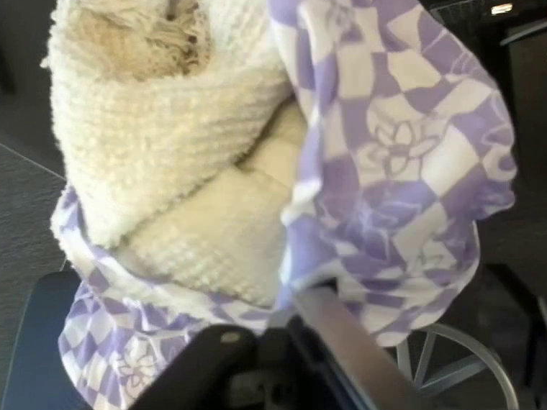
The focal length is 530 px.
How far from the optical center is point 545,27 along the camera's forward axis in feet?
1.660

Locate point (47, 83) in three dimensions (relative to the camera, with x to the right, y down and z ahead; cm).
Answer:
(-28.3, -15.3, 69.5)

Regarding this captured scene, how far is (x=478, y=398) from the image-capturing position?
1421mm

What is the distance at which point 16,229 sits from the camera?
1698mm

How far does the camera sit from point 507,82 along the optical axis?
54.7 cm

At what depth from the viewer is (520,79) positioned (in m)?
0.535

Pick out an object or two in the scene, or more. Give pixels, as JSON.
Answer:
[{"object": "checkered cloth", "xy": [398, 125]}, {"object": "cream cloth", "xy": [153, 125]}]

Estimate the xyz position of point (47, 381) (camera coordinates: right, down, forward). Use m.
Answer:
(-0.145, 0.114, 0.350)

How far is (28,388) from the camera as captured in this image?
362mm

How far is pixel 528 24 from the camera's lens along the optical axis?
50.9cm

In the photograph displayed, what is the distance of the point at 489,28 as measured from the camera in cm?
53.0
